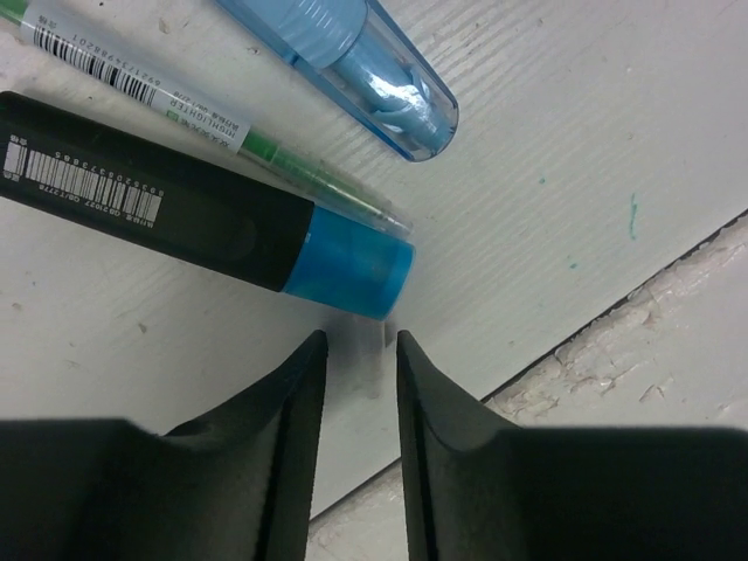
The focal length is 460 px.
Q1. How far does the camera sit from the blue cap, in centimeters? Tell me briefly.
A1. Close to 12.5 cm.

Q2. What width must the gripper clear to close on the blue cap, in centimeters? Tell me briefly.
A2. I'd say 3.1 cm.

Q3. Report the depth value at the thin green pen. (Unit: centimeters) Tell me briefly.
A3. That's 10.7 cm.

